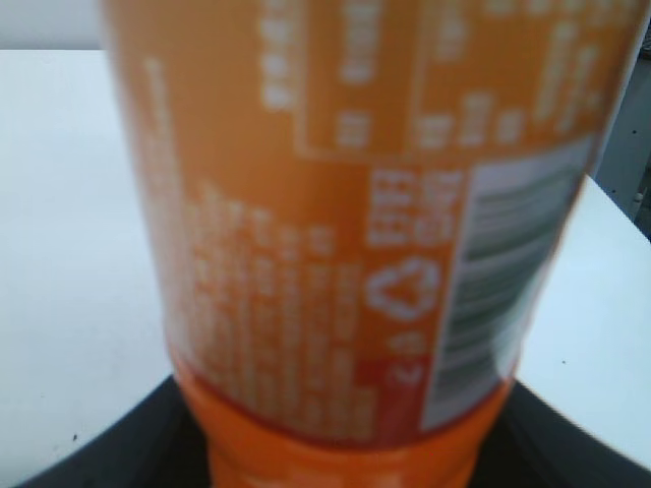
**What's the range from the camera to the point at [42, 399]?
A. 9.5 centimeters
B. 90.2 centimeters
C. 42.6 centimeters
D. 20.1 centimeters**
D.

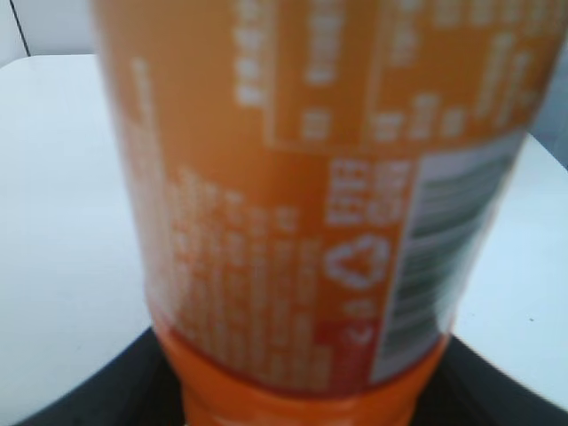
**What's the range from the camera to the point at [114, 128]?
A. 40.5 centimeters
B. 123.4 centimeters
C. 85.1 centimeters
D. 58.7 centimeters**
A.

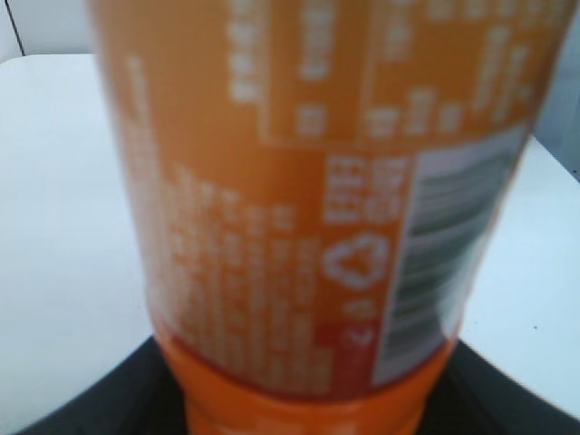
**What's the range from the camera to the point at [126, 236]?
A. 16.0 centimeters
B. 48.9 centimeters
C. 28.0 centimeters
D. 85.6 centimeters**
C.

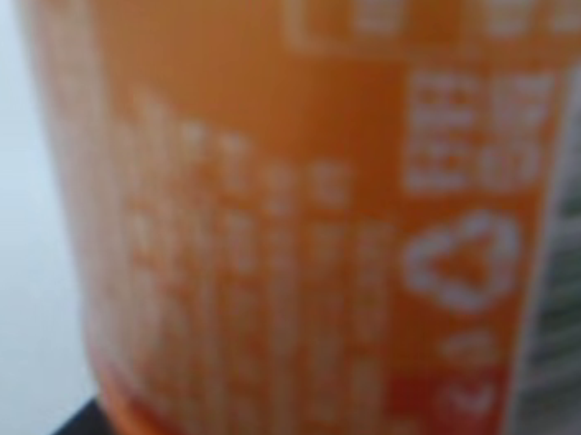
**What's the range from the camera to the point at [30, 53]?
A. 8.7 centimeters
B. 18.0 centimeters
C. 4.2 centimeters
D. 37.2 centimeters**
D.

